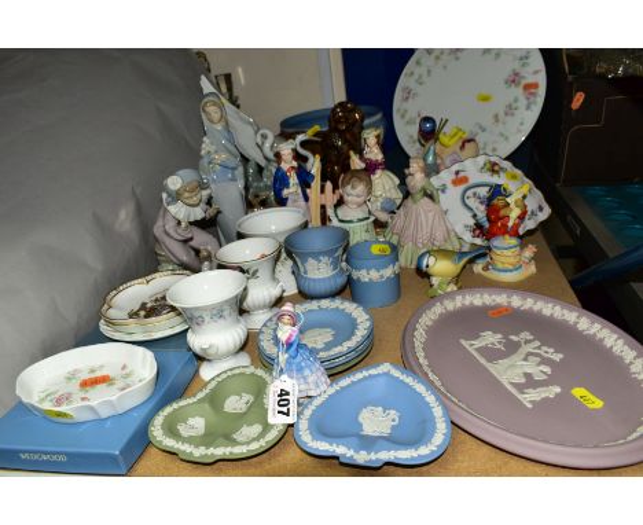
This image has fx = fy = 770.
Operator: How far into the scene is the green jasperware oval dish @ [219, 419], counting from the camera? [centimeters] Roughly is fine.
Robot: 70
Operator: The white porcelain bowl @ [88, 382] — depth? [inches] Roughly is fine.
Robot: 29
